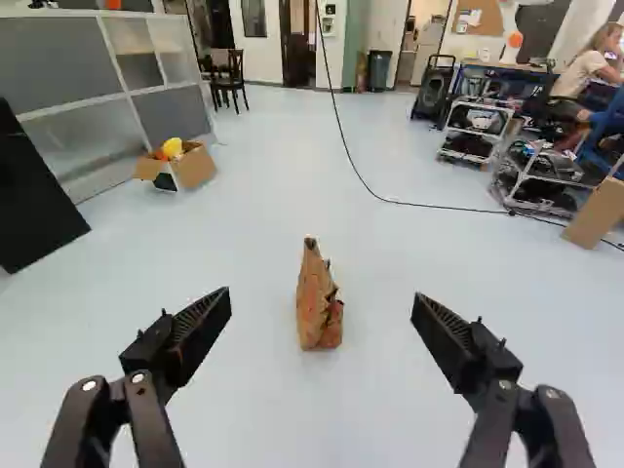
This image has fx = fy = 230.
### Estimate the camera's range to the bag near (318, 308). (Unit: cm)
About 92.1 centimeters.

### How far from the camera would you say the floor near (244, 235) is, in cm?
Roughly 164.6 centimeters from the viewpoint.

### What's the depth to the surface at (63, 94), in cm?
Estimated at 159.0 centimeters.

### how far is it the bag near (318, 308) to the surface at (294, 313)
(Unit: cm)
~29.1 centimeters

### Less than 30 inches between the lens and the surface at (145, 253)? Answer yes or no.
no

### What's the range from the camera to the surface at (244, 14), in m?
I'd estimate 6.435 meters.

